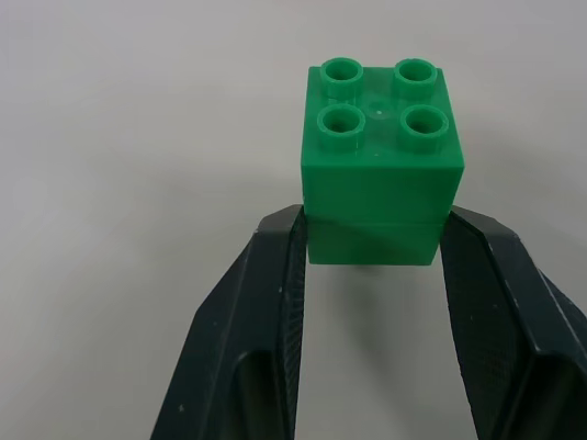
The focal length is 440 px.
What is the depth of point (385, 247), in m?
0.102
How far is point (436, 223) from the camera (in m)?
0.094
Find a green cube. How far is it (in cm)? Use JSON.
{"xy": [383, 165], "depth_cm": 8.4}
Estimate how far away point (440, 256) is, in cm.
10.6
